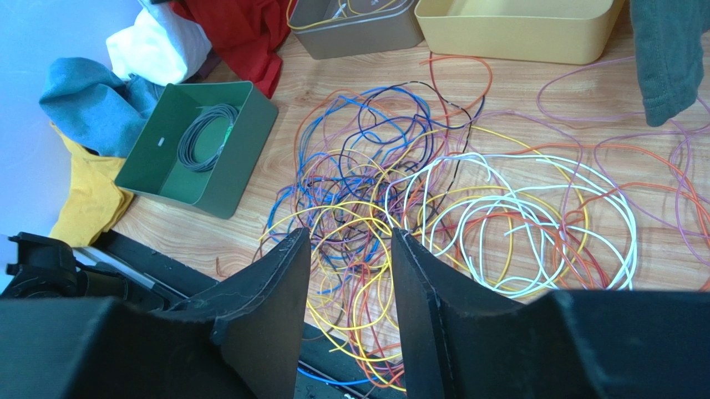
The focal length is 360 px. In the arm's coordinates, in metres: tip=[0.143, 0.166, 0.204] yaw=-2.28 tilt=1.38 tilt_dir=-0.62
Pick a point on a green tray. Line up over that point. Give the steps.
Green tray: at (242, 178)
Where the gripper would land: (452, 312)
Gap right in the picture ≈ -0.249 m
Gap up in the picture ≈ 0.191 m
Picture right, in the arm's axes = (cos(yaw), sin(yaw)) = (cos(-2.28), sin(-2.28)) = (-0.651, -0.759)
Picture up, in the arm's axes = (-sin(yaw), cos(yaw)) = (0.759, -0.651)
Move = gap right × picture right + gap up × picture up = -0.249 × (-0.651, -0.759) + 0.191 × (0.759, -0.651) = (0.307, 0.065) m
New position = tip + move = (0.143, 0.166) + (0.307, 0.065) = (0.450, 0.231) m
Distance to move = √(0.307² + 0.065²) = 0.314 m
Lined up to begin with (within 0.02 m)? 0.314 ≥ 0.02, so no
